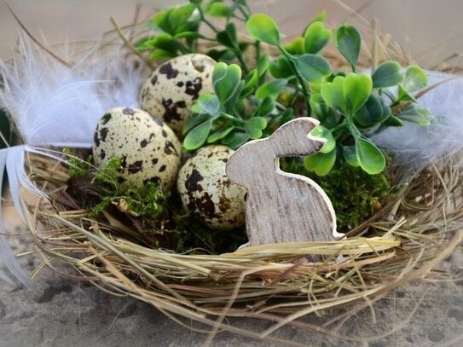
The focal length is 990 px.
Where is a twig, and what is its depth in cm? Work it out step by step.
Location: (130, 43)
Edge pixels: (109, 18), (152, 69)
Apparent size = √((152 - 109)² + (69 - 18)²) = 67 px
Actual size ≈ 2.3 cm
Distance = focal length · actual size / apparent size = 990 · 2.3 / 67 = 34.0 cm
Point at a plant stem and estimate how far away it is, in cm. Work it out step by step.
Location: (298, 78)
Edge pixels: (280, 45), (309, 115)
Apparent size = √((309 - 280)² + (115 - 45)²) = 76 px
Actual size ≈ 2.3 cm
Distance = focal length · actual size / apparent size = 990 · 2.3 / 76 = 30.0 cm
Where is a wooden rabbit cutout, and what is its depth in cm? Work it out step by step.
Location: (281, 188)
Edge pixels: (271, 135), (295, 241)
Apparent size = √((295 - 271)² + (241 - 135)²) = 109 px
Actual size ≈ 3.0 cm
Distance = focal length · actual size / apparent size = 990 · 3.0 / 109 = 27.2 cm
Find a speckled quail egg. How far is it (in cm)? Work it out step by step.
Location: (137, 147)
Edge pixels: (98, 121), (176, 173)
Apparent size = √((176 - 98)² + (173 - 121)²) = 94 px
Actual size ≈ 2.8 cm
Distance = focal length · actual size / apparent size = 990 · 2.8 / 94 = 29.5 cm
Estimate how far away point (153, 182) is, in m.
0.301
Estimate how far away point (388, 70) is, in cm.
29.2
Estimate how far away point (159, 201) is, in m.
0.302
